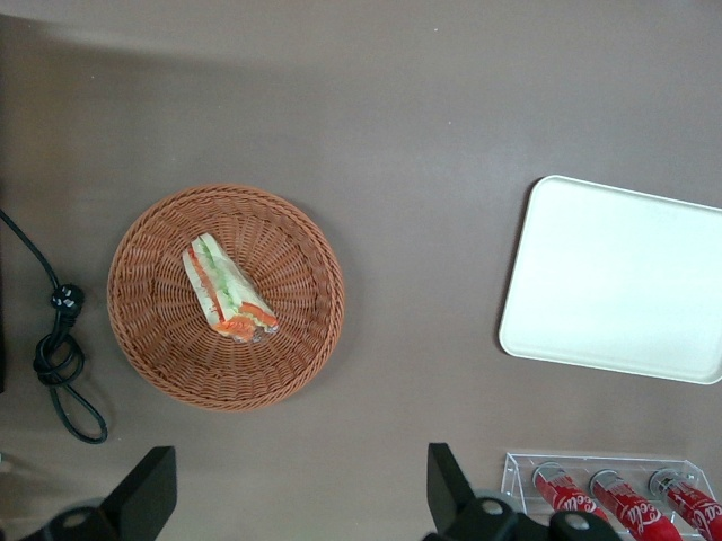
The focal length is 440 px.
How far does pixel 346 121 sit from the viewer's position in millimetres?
586

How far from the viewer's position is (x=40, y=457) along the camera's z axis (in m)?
0.613

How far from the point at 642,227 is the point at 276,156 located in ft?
1.747

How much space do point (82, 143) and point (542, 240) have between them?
0.634 metres

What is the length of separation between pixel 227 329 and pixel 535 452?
0.501 m

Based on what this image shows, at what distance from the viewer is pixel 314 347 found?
583 millimetres

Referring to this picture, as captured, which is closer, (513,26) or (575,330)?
(513,26)

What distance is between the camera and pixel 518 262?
2.055 feet

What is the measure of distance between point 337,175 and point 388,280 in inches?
6.34

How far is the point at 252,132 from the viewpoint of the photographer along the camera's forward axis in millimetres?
580

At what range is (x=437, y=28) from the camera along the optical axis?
0.578 metres

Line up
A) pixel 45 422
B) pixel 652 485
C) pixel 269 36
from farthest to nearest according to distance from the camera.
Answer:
1. pixel 652 485
2. pixel 45 422
3. pixel 269 36

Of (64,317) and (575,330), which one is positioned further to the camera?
(575,330)

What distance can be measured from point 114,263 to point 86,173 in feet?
0.448

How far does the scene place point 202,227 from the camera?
0.575 meters

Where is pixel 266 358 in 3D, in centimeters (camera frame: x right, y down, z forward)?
(-13.4, 11.4, 60.1)

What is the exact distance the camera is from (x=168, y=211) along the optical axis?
21.74 inches

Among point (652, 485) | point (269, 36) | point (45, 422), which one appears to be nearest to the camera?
point (269, 36)

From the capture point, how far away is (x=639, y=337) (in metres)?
0.657

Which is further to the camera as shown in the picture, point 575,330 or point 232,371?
point 575,330

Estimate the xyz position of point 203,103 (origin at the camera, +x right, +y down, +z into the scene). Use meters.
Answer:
(-0.210, -0.227, 0.569)

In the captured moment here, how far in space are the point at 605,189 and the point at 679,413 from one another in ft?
1.228

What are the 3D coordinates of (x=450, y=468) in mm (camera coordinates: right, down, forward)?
(25, 56, 126)
